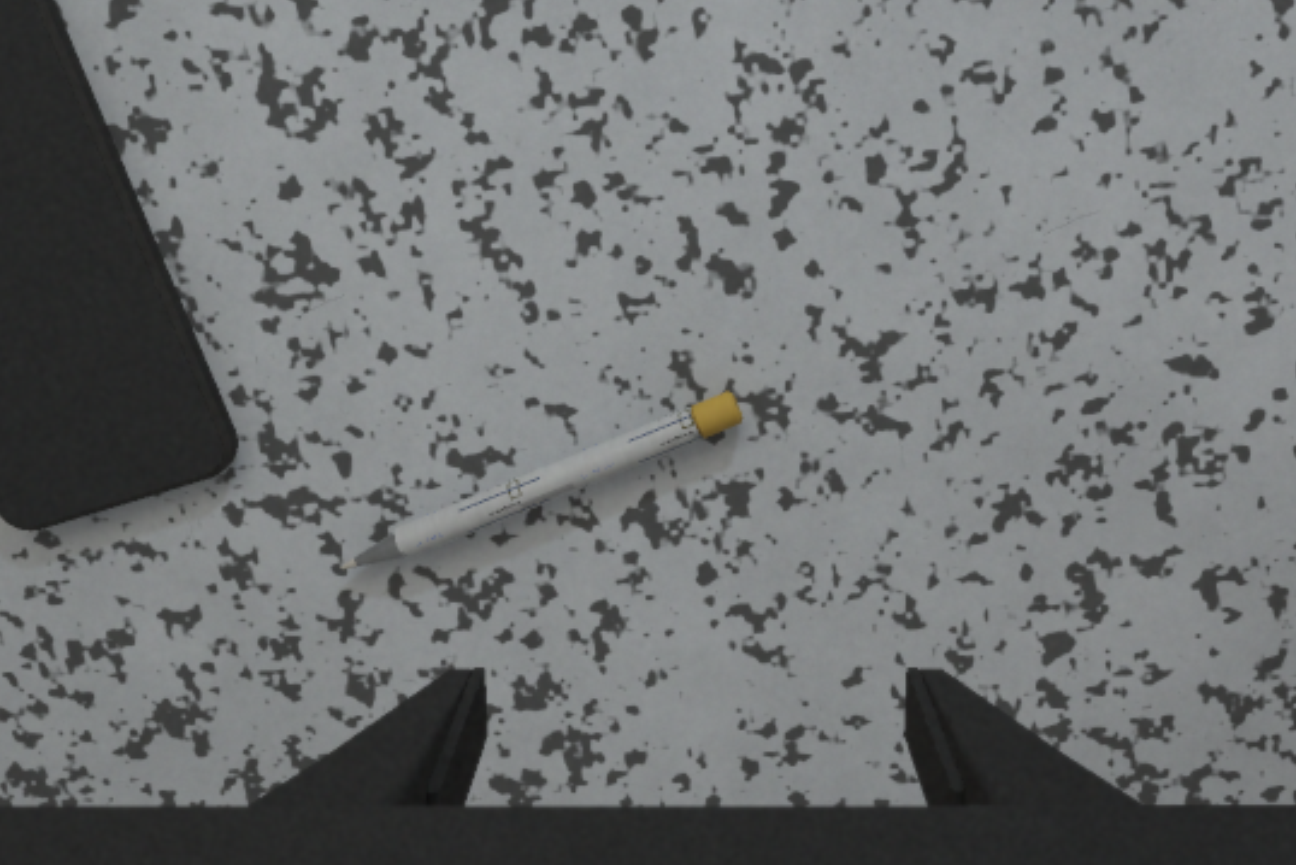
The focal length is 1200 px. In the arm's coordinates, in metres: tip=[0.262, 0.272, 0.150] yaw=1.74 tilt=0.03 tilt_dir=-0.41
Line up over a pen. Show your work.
Pen: pixel (555, 480)
Going straight down, the gripper lands at: (710, 309)
Error right in the picture ≈ -0.045 m
Error up in the picture ≈ -0.048 m
Picture right, in the arm's axes = (cos(yaw), sin(yaw)) = (cos(1.74), sin(1.74)) = (-0.168, 0.986)
Picture up, in the arm's axes = (-sin(yaw), cos(yaw)) = (-0.986, -0.168)
Move = error right × picture right + error up × picture up = -0.045 × (-0.168, 0.986) + (-0.048) × (-0.986, -0.168) = (0.055, -0.036) m
New position = tip + move = (0.262, 0.272) + (0.055, -0.036) = (0.317, 0.236) m
Length of the move = √(0.055² + (-0.036)²) = 0.066 m
Already lined up (within 0.02 m)? 0.066 ≥ 0.02, so no
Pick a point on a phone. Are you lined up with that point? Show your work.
Phone: pixel (8, 232)
Going straight down, the gripper lands at: (710, 309)
Error right in the picture ≈ -0.195 m
Error up in the picture ≈ 0.023 m
Picture right, in the arm's axes = (cos(yaw), sin(yaw)) = (cos(1.74), sin(1.74)) = (-0.168, 0.986)
Picture up, in the arm's axes = (-sin(yaw), cos(yaw)) = (-0.986, -0.168)
Move = error right × picture right + error up × picture up = -0.195 × (-0.168, 0.986) + 0.023 × (-0.986, -0.168) = (0.010, -0.196) m
New position = tip + move = (0.262, 0.272) + (0.010, -0.196) = (0.272, 0.076) m
Length of the move = √(0.010² + (-0.196)²) = 0.196 m
Lined up (within 0.02 m)? 0.196 ≥ 0.02, so no
